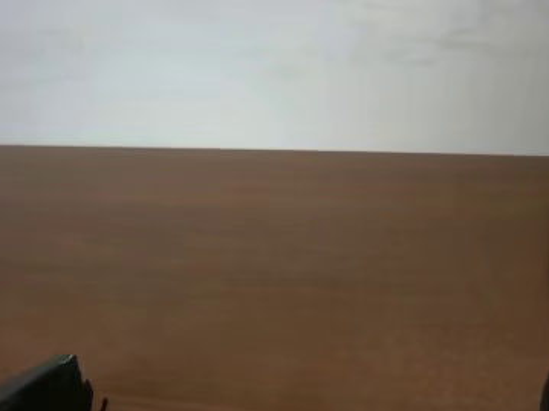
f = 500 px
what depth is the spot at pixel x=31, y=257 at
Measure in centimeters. 45.3 cm
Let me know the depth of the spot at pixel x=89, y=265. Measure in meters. 0.439 m
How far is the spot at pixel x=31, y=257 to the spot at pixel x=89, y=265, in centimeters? 5.8 cm
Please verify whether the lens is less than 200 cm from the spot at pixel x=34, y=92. yes
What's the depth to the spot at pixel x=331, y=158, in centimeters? 60.5 cm
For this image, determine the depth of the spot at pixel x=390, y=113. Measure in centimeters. 59.5 cm
